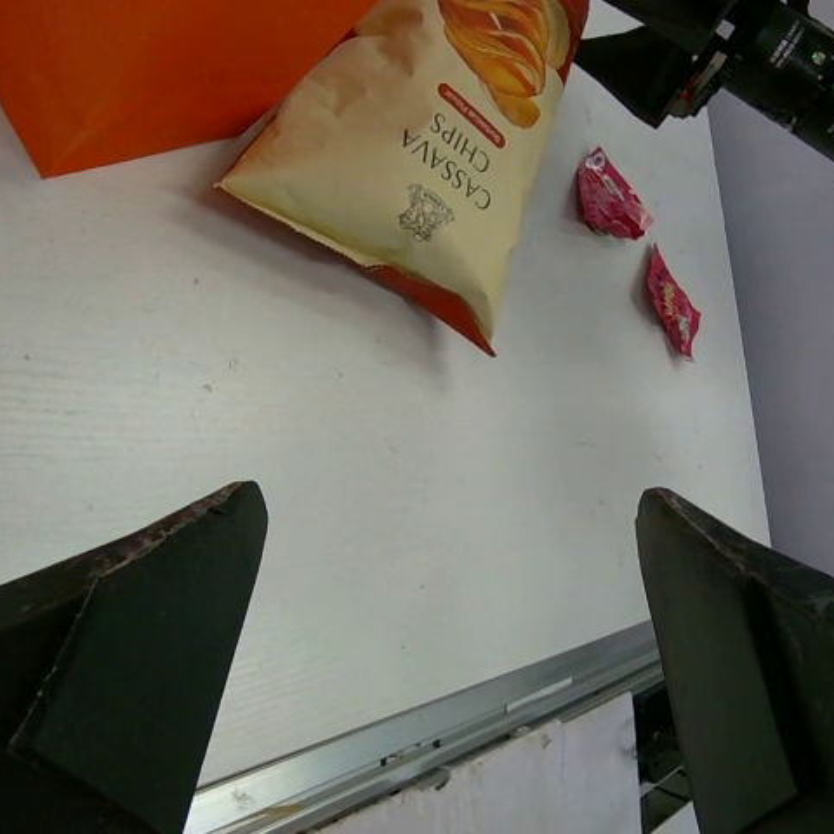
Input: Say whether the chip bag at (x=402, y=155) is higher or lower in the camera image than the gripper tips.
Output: higher
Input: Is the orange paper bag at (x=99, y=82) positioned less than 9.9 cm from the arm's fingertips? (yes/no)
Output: no
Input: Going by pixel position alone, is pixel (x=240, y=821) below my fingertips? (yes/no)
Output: yes
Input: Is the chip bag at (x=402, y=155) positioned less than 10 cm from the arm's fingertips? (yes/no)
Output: no
